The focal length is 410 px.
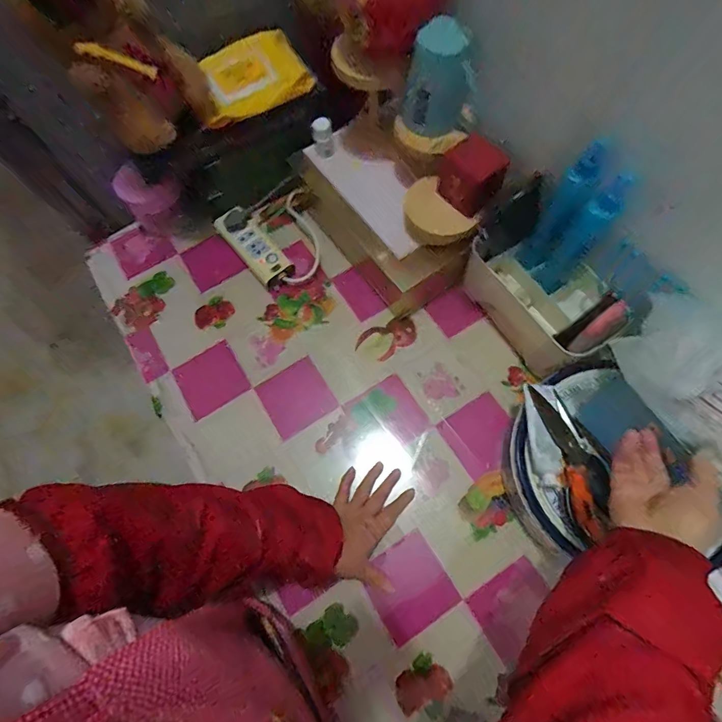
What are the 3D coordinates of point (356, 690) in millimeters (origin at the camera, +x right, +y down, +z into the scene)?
(-6, 387, 478)

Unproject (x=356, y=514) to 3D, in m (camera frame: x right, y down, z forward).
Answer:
(-0.006, 0.198, 0.525)

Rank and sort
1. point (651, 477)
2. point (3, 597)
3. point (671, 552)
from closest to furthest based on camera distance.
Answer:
point (3, 597)
point (671, 552)
point (651, 477)

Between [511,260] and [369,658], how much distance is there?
1.777 feet

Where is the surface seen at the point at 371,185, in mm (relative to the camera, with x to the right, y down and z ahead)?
(17, -286, 663)

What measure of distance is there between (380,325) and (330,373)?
10.9cm

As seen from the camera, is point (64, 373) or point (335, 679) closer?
point (335, 679)

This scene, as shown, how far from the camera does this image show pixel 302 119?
641mm

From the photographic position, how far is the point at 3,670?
184mm

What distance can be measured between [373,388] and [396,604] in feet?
0.934

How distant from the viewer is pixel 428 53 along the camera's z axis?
48.8cm

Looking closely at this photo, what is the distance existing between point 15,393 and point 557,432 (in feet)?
2.284

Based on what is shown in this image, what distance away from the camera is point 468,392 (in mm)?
602

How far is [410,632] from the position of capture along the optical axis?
1.652 ft

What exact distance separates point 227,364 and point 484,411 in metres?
0.396

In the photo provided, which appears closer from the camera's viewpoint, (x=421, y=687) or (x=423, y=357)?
(x=421, y=687)

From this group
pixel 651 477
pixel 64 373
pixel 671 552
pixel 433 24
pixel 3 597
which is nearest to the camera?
pixel 3 597

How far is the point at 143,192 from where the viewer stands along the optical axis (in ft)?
2.060

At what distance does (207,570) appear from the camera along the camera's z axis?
0.333m

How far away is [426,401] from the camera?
60.5cm

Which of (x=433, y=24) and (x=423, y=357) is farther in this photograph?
(x=423, y=357)

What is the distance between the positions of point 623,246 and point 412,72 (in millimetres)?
339

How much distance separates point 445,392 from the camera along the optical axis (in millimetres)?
606
